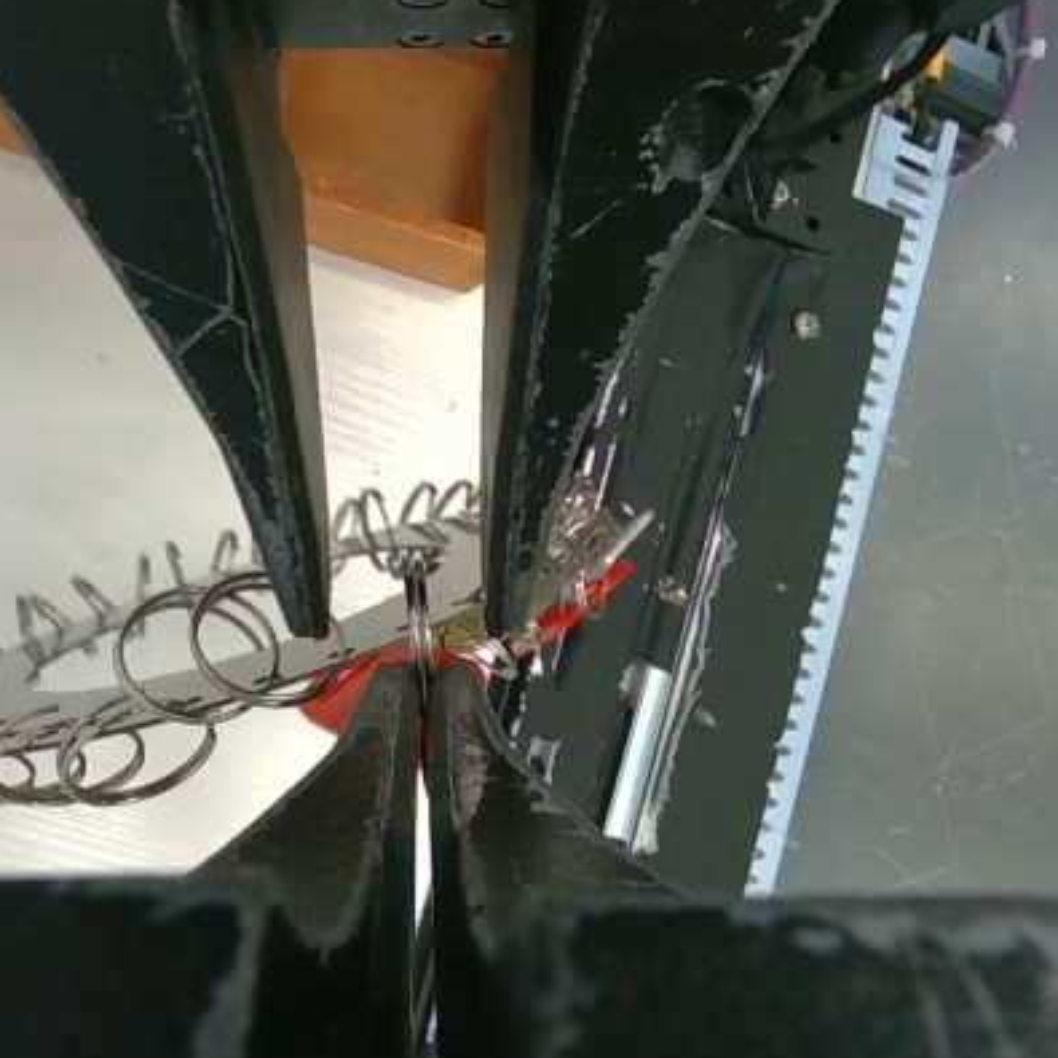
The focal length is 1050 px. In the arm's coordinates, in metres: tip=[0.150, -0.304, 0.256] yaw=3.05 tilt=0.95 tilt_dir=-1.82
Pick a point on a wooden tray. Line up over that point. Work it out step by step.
Wooden tray: at (384, 124)
Going straight down, the gripper lands at: (289, 624)
Error right in the image ≈ 0.036 m
Error up in the image ≈ 0.188 m
Image right, in the arm's axes = (cos(yaw), sin(yaw)) = (cos(3.05), sin(3.05)) = (-0.996, 0.091)
Image up, in the arm's axes = (-sin(yaw), cos(yaw)) = (-0.091, -0.996)
Move = error right × image right + error up × image up = 0.036 × (-0.996, 0.091) + 0.188 × (-0.091, -0.996) = (-0.053, -0.184) m
Target = tip + move = (0.150, -0.304) + (-0.053, -0.184) = (0.097, -0.488) m
Length of the move = √((-0.053)² + (-0.184)²) = 0.191 m
Already lined up (within 0.02 m)? 0.191 ≥ 0.02, so no
